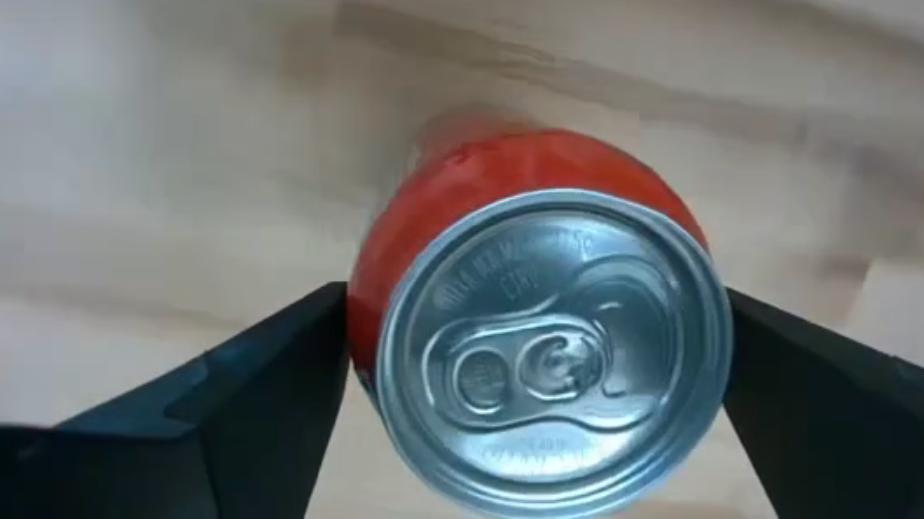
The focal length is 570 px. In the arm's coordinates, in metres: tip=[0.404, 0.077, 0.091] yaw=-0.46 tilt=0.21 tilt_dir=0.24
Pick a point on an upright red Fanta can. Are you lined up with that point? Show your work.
Upright red Fanta can: pixel (535, 310)
Spot straight below the gripper: (529, 308)
Offset right in the picture ≈ -0.004 m
Offset up in the picture ≈ 0.007 m
Picture right, in the arm's axes = (cos(yaw), sin(yaw)) = (cos(-0.46), sin(-0.46)) = (0.896, -0.444)
Picture up, in the arm's axes = (-sin(yaw), cos(yaw)) = (0.444, 0.896)
Move = offset right * picture right + offset up * picture up = -0.004 * (0.896, -0.444) + 0.007 * (0.444, 0.896) = (0.000, 0.008) m
Target = tip + move = (0.404, 0.077) + (0.000, 0.008) = (0.404, 0.085) m
Distance to move = sqrt(0.000^2 + 0.008^2) = 0.008 m
Lined up (within 0.02 m)? 0.008 < 0.02, so yes
